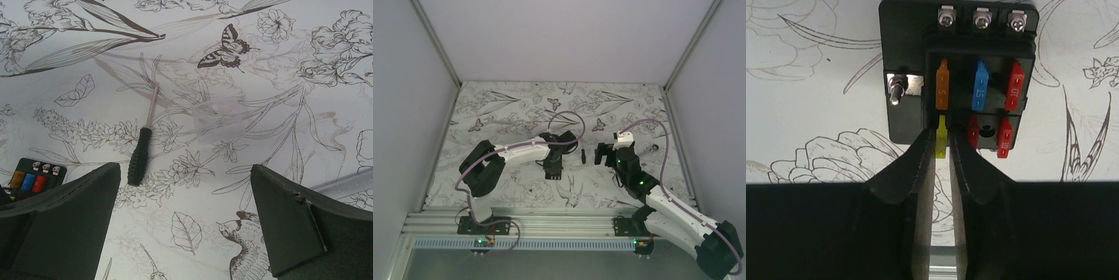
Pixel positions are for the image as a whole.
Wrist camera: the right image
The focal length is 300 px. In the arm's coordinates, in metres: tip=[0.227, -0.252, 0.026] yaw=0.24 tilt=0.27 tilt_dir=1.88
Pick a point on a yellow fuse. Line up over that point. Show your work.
Yellow fuse: at (941, 134)
Going straight down, the gripper lands at: (932, 134)
Gap right in the image ≈ 0.005 m
Gap up in the image ≈ 0.004 m
Image right, in the arm's axes = (cos(yaw), sin(yaw)) = (cos(0.24), sin(0.24)) = (0.971, 0.238)
Image up, in the arm's axes = (-sin(yaw), cos(yaw)) = (-0.238, 0.971)
Move = gap right * image right + gap up * image up = 0.005 * (0.971, 0.238) + 0.004 * (-0.238, 0.971) = (0.004, 0.005) m
Target = tip + move = (0.227, -0.252) + (0.004, 0.005) = (0.231, -0.247) m
Distance to move = sqrt(0.004^2 + 0.005^2) = 0.006 m
Lined up to begin with (within 0.02 m)? 0.006 < 0.02, so yes
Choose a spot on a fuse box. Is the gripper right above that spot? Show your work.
Fuse box: at (960, 66)
Going straight down, the gripper lands at: (932, 134)
Gap right in the image ≈ 0.013 m
Gap up in the image ≈ 0.037 m
Image right, in the arm's axes = (cos(yaw), sin(yaw)) = (cos(0.24), sin(0.24)) = (0.971, 0.238)
Image up, in the arm's axes = (-sin(yaw), cos(yaw)) = (-0.238, 0.971)
Move = gap right * image right + gap up * image up = 0.013 * (0.971, 0.238) + 0.037 * (-0.238, 0.971) = (0.004, 0.039) m
Target = tip + move = (0.227, -0.252) + (0.004, 0.039) = (0.231, -0.213) m
Distance to move = sqrt(0.004^2 + 0.039^2) = 0.039 m
Lined up (within 0.02 m)? 0.039 >= 0.02, so no
